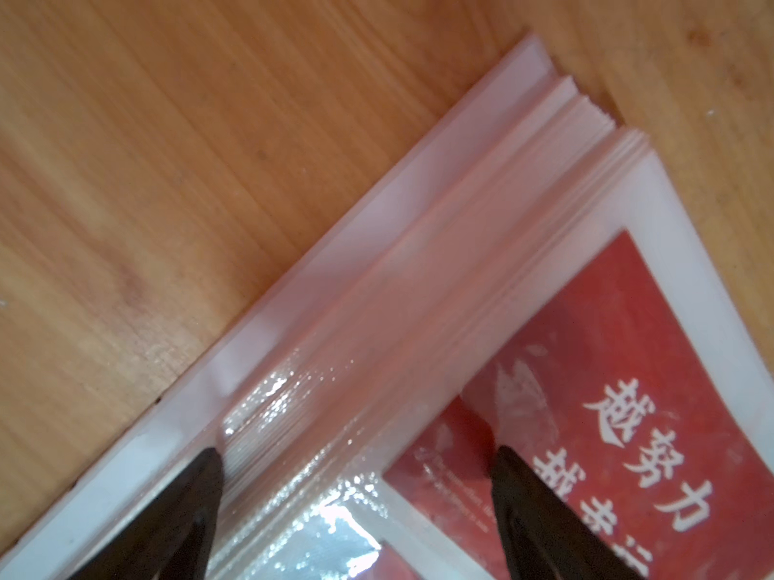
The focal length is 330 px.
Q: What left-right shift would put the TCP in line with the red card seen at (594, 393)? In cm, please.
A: 7.1 cm right.
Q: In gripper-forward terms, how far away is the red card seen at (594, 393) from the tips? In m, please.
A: 0.010 m.
